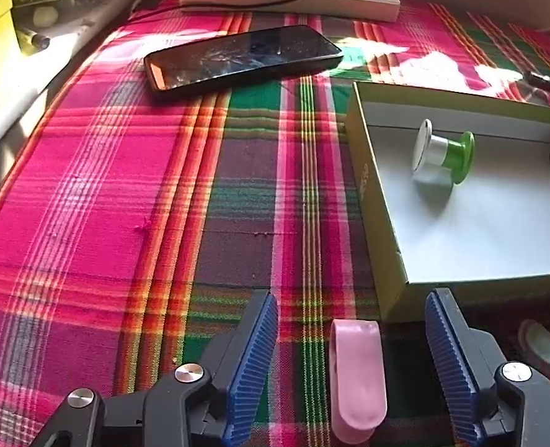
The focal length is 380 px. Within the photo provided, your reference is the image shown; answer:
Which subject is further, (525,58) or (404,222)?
(525,58)

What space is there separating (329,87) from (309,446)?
242 mm

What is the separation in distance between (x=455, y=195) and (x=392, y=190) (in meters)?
0.040

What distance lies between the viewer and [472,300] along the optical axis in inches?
5.69

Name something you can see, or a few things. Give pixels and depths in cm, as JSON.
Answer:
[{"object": "plaid tablecloth", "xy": [103, 214], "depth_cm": 19.9}, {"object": "pink clip", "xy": [358, 380], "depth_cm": 12.6}, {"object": "green-and-white spool", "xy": [442, 152], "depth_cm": 19.8}, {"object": "phone", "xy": [242, 59], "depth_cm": 28.3}]

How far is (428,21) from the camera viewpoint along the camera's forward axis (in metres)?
0.402

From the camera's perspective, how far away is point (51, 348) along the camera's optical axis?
151 mm

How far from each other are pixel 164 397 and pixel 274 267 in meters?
0.112

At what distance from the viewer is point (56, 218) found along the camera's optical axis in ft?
0.643

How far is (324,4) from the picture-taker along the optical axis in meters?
0.370

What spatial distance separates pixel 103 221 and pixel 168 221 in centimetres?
3.9

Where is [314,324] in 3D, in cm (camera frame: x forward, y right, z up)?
(16.4, 1.6, -4.4)

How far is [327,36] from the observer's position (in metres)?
0.343

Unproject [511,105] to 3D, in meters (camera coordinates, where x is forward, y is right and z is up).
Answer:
(0.226, 0.166, 0.085)

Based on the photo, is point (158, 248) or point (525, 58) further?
point (525, 58)

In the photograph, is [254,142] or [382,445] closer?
[382,445]

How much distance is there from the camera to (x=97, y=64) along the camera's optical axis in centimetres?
30.1

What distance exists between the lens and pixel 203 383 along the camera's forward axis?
3.11 inches
